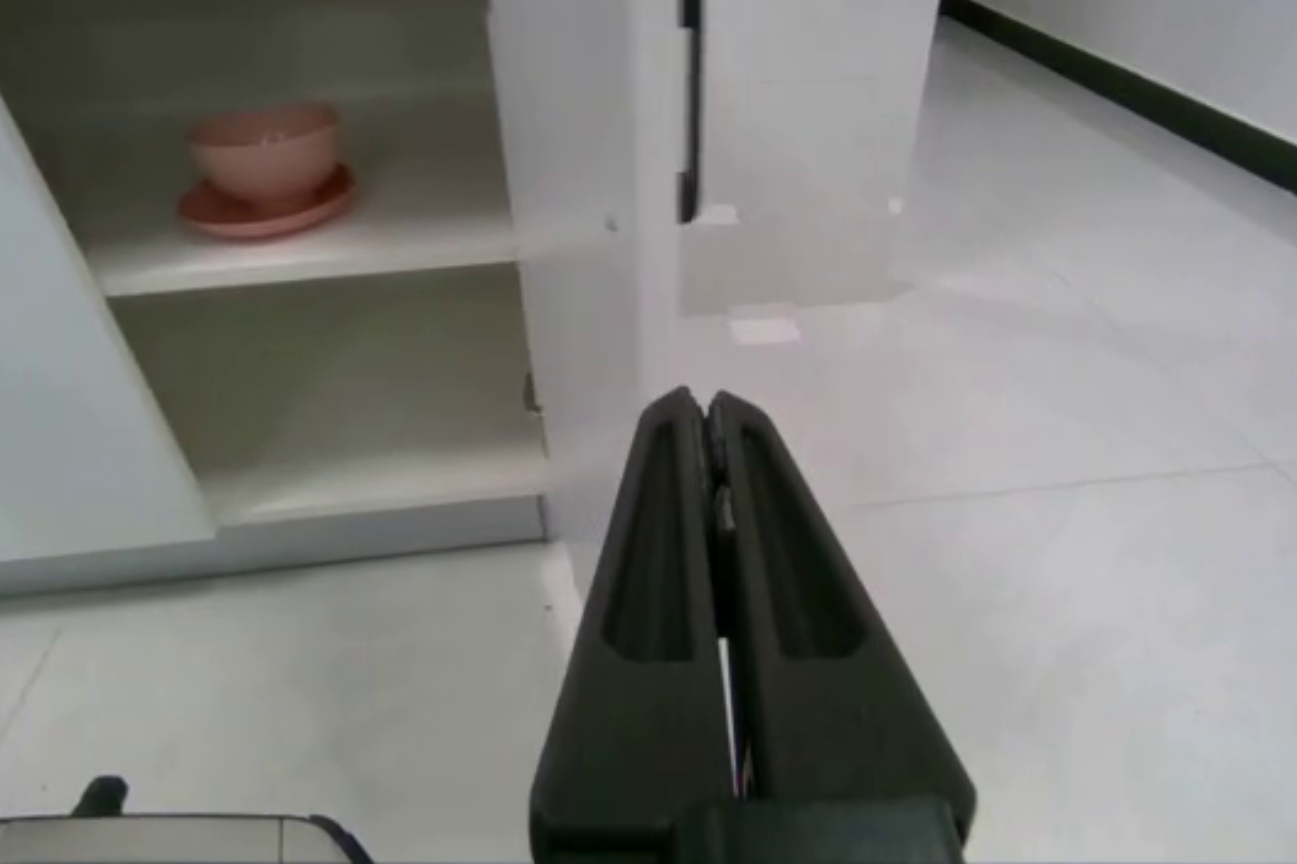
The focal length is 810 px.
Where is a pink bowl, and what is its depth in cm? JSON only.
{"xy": [267, 151], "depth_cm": 73.4}
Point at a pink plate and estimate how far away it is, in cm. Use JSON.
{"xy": [212, 212], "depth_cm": 76.2}
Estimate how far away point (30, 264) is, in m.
0.663
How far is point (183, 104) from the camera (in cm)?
102.5
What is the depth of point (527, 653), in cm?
87.9
